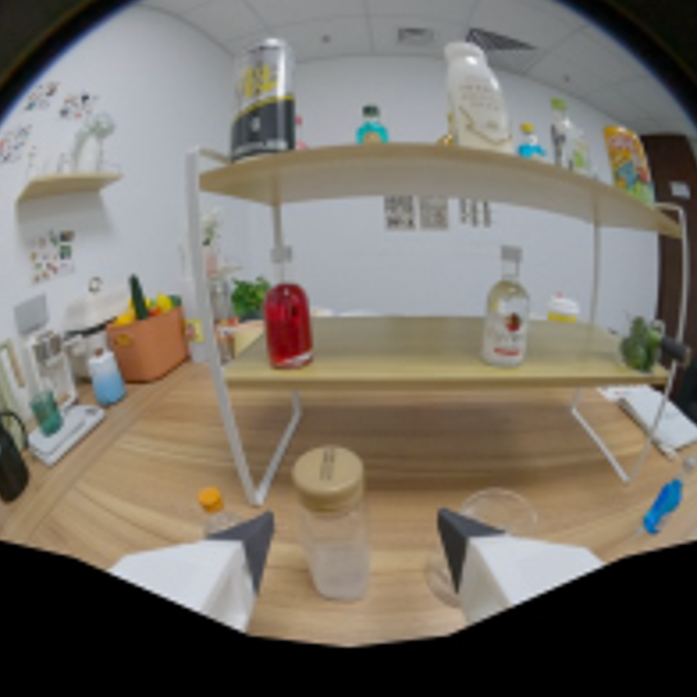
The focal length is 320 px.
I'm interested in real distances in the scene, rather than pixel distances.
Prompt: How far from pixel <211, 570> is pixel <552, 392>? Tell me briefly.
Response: Around 61.1 centimetres, point to point.

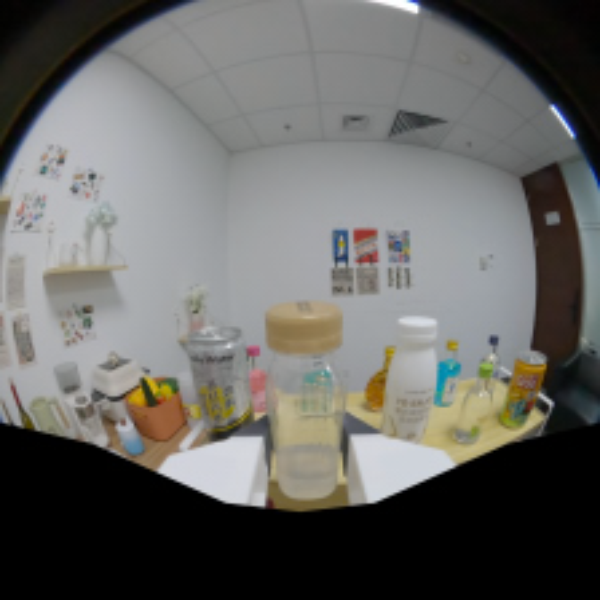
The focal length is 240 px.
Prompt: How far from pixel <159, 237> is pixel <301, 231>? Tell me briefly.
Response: Around 119.4 centimetres, point to point.

